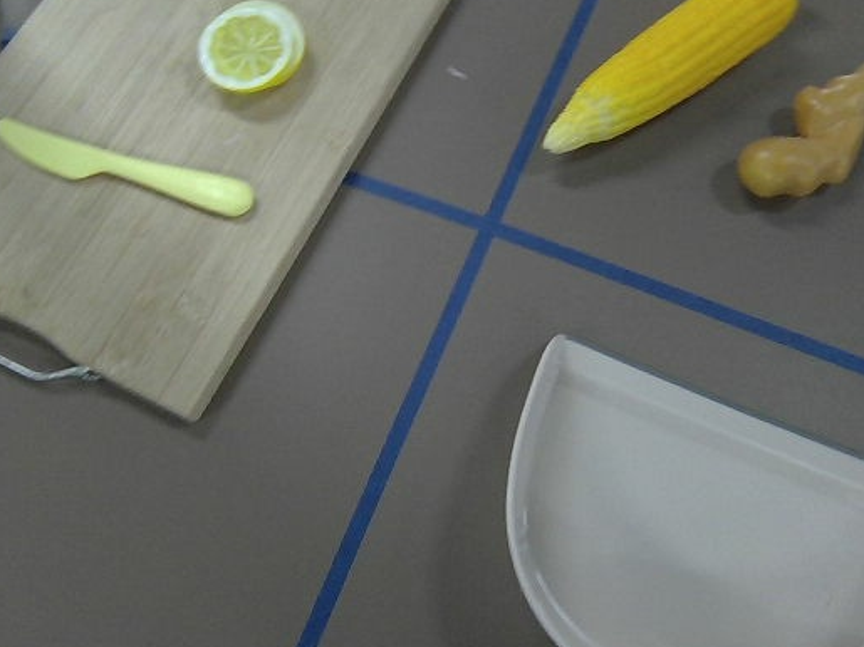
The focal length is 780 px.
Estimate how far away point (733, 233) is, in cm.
47.2
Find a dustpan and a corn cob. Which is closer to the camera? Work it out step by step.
Dustpan: pixel (757, 584), depth ≈ 41.0 cm
Corn cob: pixel (742, 10), depth ≈ 46.8 cm
Depths: 41.0 < 46.8
Closer: dustpan
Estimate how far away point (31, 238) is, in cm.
46.4
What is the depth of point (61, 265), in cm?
45.9
